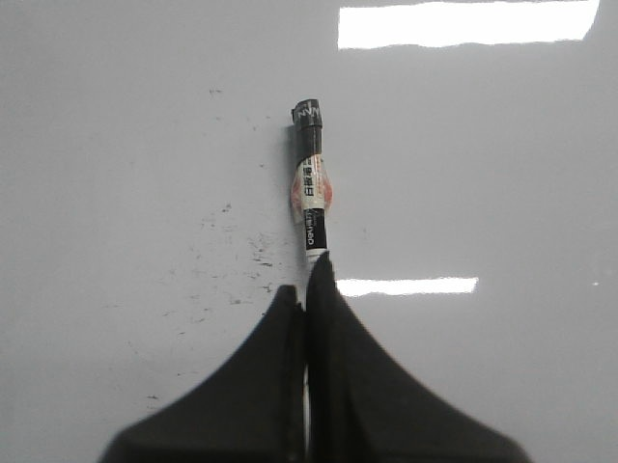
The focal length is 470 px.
distance camera point (369, 405)
=> Around 69 mm.
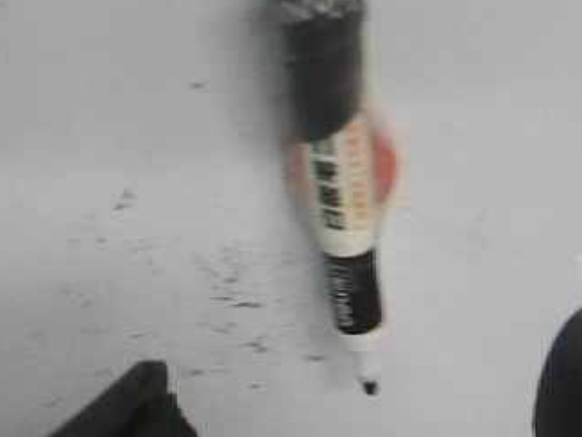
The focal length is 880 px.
distance camera point (147, 283)
=> Around 268 mm.
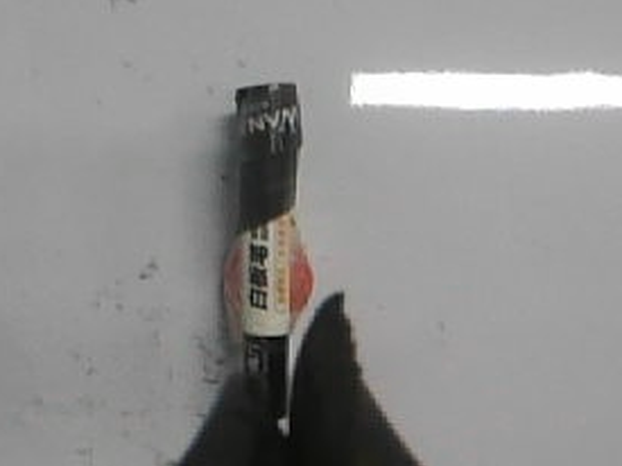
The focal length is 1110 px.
distance camera point (618, 236)
=> Around 379 mm.
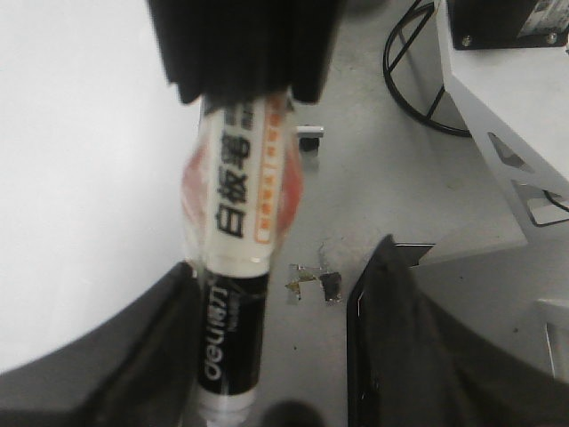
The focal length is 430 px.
distance camera point (431, 160)
=> Around 1187 mm.
